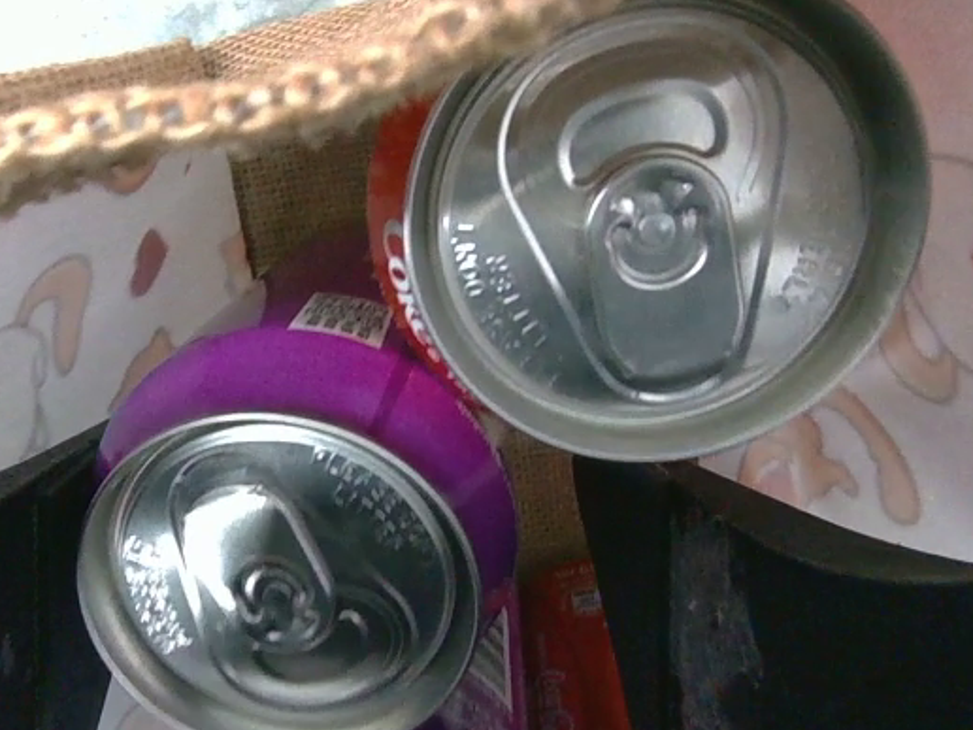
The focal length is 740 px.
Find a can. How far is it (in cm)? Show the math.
Position in the image: (296, 561)
Endpoints: (98, 646), (474, 418)
Size in the image = sqrt((474 - 98)^2 + (646 - 418)^2) = 440 px
Real size ≈ 5.7 cm
Depth = focal length * real size / size in the image = 740 * 5.7 / 440 = 9.6 cm
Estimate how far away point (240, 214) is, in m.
0.195
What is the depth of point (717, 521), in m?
0.087
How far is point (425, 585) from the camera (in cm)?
9.2
